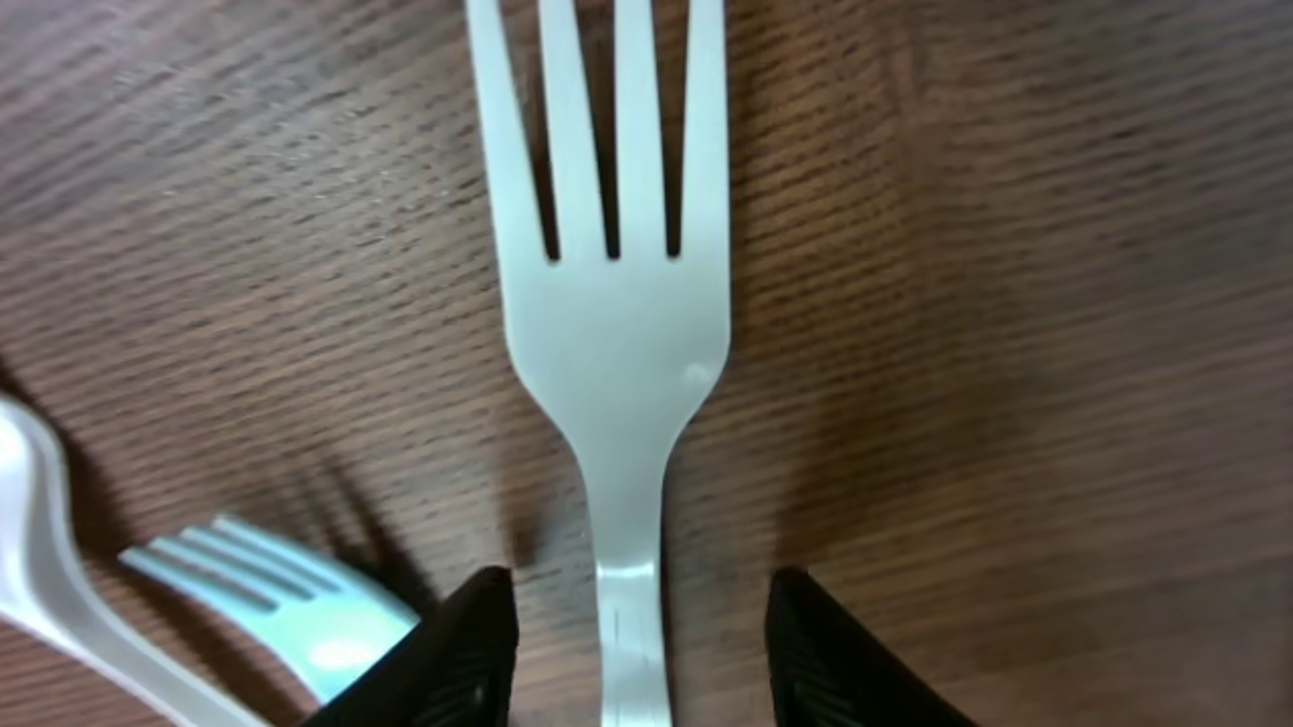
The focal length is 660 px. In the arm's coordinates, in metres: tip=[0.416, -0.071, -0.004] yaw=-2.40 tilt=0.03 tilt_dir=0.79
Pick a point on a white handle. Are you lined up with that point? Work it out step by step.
White handle: pixel (41, 546)
Where the gripper would land: (641, 575)
Gap right in the image: about -0.088 m
Gap up in the image: about 0.005 m
Image right, in the arm's axes = (cos(yaw), sin(yaw)) = (cos(-2.40), sin(-2.40)) = (-0.737, -0.675)
Image up, in the arm's axes = (-sin(yaw), cos(yaw)) = (0.675, -0.737)
Move = gap right * image right + gap up * image up = -0.088 * (-0.737, -0.675) + 0.005 * (0.675, -0.737) = (0.068, 0.056) m
Goal = tip + move = (0.416, -0.071) + (0.068, 0.056) = (0.484, -0.015) m
Distance to move = sqrt(0.068^2 + 0.056^2) = 0.088 m
Lined up (within 0.02 m)? 0.088 >= 0.02, so no
